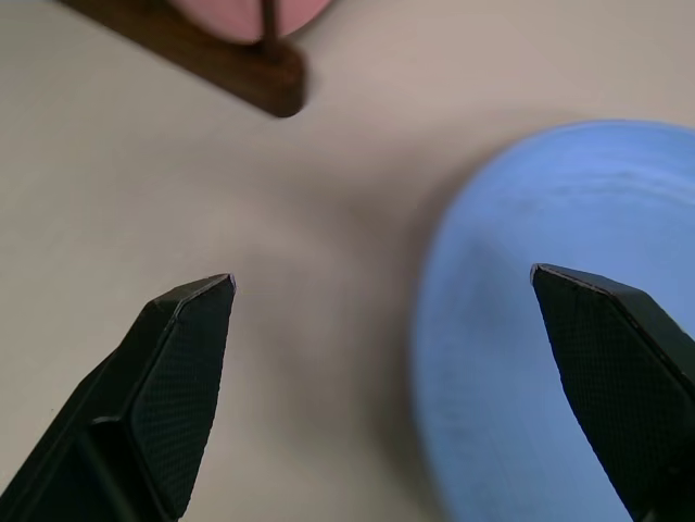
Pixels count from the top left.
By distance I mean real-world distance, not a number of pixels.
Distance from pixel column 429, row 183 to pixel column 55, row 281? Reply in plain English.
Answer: Straight-line distance, pixel column 55, row 281 to pixel column 429, row 183: 5.8 in.
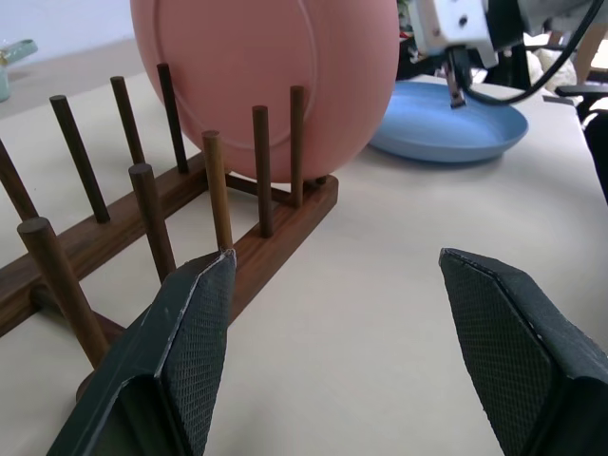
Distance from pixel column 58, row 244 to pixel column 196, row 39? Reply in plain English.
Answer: Straight-line distance, pixel column 196, row 39 to pixel column 58, row 244: 6.7 in.
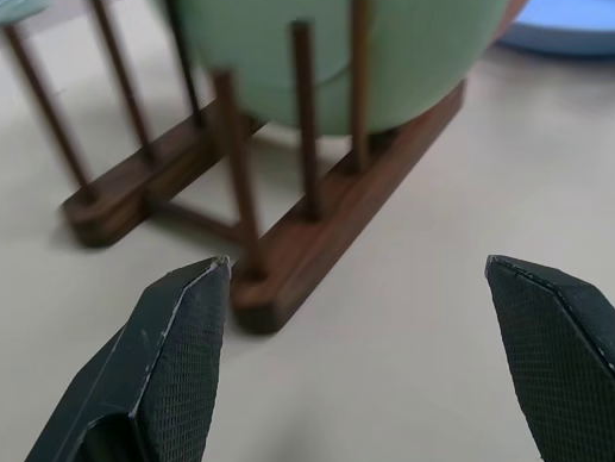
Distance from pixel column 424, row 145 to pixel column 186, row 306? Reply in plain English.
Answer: Straight-line distance, pixel column 186, row 306 to pixel column 424, row 145: 8.0 in.
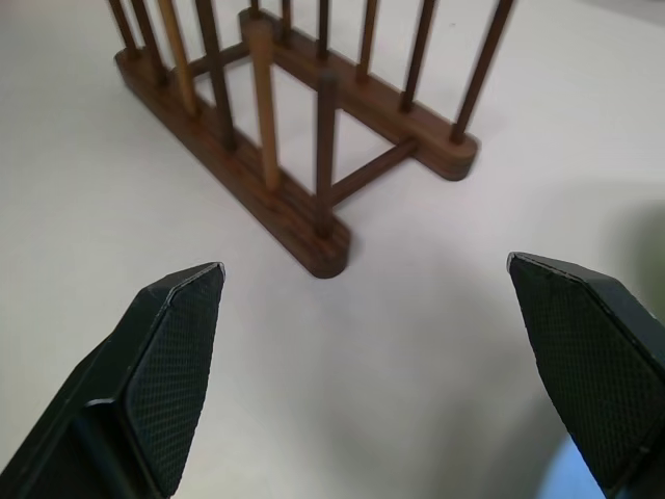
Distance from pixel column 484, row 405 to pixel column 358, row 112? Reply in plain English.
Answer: Straight-line distance, pixel column 358, row 112 to pixel column 484, row 405: 7.2 in.
